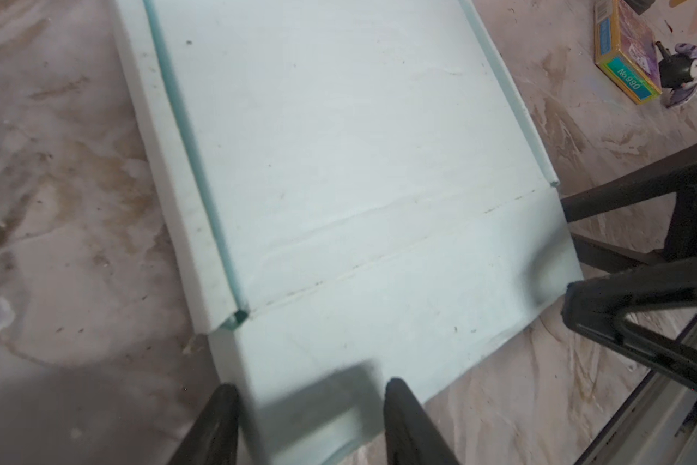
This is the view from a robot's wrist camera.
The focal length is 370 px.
The box located at (624, 41), relative to the gripper: left side or right side?
right
you need to point at the box located at (624, 41) - up or down in your camera picture?
up
From where this photo was taken, how far away is the box located at (624, 41)? A rough figure will do.
about 32 cm
